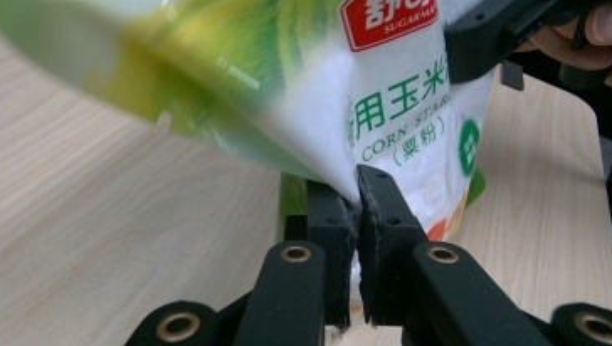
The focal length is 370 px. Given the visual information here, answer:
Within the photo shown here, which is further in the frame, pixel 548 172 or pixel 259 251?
pixel 548 172

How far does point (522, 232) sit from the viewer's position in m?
0.223

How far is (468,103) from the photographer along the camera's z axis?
0.133 m

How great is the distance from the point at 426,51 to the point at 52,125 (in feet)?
0.678

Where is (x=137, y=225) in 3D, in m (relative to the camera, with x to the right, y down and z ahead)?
(-0.083, 0.026, 0.181)

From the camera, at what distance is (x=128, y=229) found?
0.587ft

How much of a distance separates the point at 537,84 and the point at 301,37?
34.0cm

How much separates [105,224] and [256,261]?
2.97 inches

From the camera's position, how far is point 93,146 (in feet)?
0.675

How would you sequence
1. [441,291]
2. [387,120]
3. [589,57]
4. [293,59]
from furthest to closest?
[589,57] → [387,120] → [293,59] → [441,291]

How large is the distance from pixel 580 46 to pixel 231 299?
20.8 cm

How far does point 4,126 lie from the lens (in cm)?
20.4

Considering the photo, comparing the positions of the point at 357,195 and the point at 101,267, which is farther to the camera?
the point at 101,267

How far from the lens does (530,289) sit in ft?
0.650

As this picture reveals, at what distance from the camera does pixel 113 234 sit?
0.578ft

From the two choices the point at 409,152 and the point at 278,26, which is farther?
the point at 409,152

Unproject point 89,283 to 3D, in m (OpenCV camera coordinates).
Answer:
(-0.094, 0.048, 0.161)

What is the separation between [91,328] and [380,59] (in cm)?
15.3

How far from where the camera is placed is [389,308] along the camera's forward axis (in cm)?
8.0

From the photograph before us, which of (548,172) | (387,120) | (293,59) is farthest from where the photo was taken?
(548,172)

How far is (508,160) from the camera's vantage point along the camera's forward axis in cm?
26.5

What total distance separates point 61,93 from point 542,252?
0.310 m

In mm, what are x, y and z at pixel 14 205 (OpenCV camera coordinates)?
(-139, 16, 177)
